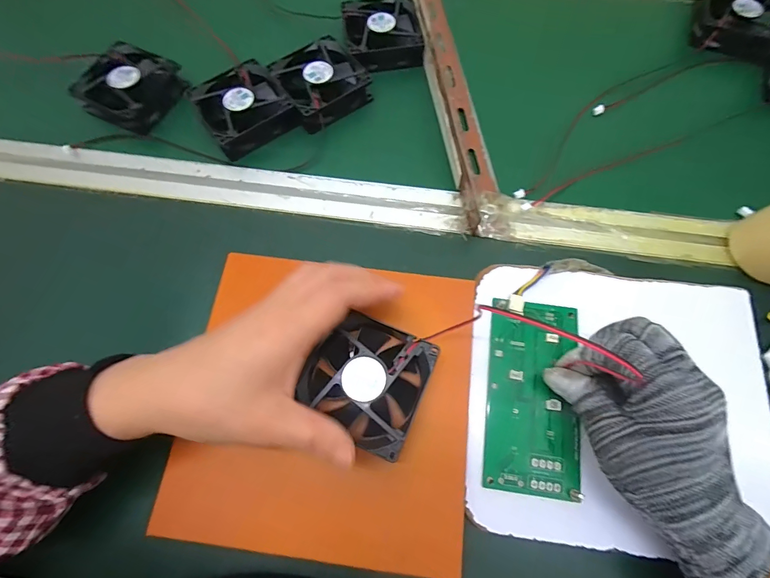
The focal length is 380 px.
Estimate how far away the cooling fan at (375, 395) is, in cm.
26.7
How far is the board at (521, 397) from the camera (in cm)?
27.5
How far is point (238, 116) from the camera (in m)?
0.365
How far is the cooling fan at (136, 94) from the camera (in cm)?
38.8
